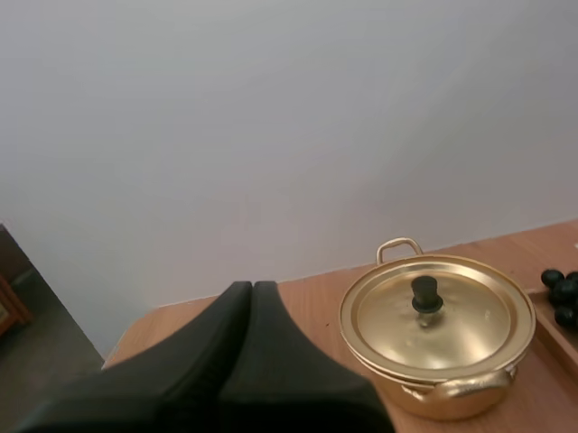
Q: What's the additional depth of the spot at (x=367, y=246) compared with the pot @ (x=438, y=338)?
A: Close to 24.5 centimetres.
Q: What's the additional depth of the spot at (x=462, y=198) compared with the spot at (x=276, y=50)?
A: Close to 8.1 centimetres.
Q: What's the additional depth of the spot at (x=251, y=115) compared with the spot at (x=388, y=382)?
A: Close to 16.5 centimetres.
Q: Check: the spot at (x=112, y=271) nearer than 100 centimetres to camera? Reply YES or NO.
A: YES.
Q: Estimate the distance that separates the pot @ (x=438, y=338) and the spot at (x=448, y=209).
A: roughly 26.5 centimetres
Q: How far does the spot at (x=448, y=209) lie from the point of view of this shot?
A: Close to 51.1 centimetres.
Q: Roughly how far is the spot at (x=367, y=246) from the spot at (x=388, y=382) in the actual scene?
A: Approximately 26.5 centimetres.
